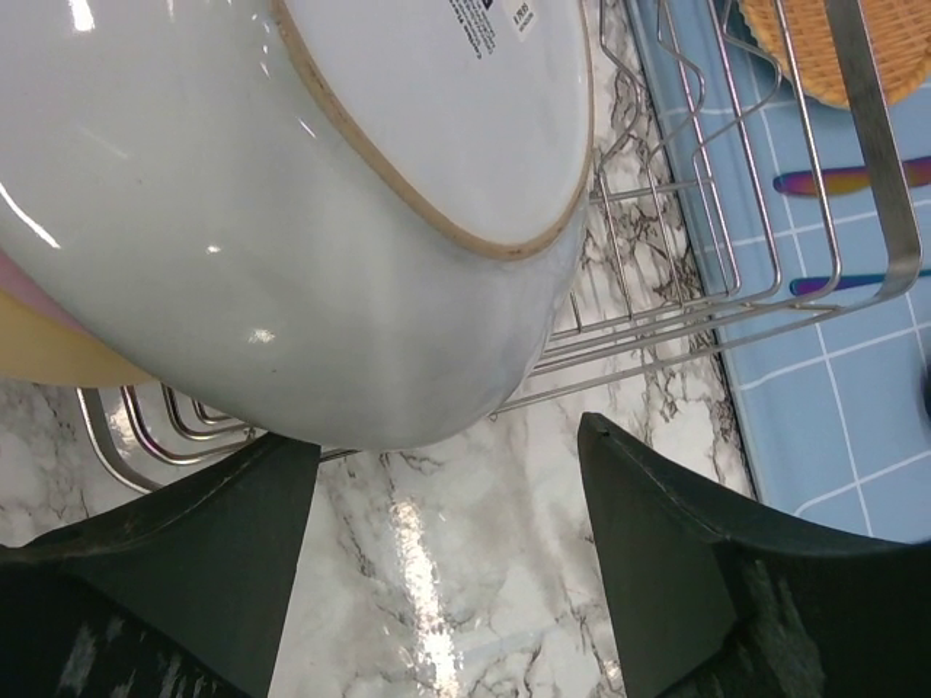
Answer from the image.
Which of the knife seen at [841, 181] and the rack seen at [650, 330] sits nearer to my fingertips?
The rack
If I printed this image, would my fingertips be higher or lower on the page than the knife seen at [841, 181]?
Lower
